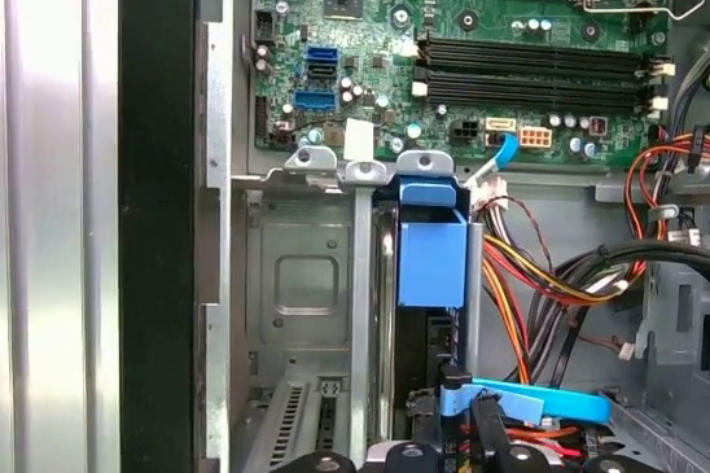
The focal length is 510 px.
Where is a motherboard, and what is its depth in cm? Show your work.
Location: (435, 29)
Opposite edges: (253, 34), (665, 43)
Apparent size = √((665 - 253)² + (43 - 34)²) = 412 px
Physical size ≈ 24.4 cm
Depth = focal length × physical size / apparent size = 510 × 24.4 / 412 = 30.2 cm
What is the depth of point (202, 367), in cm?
14.1
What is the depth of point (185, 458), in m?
0.14
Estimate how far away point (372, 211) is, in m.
0.16
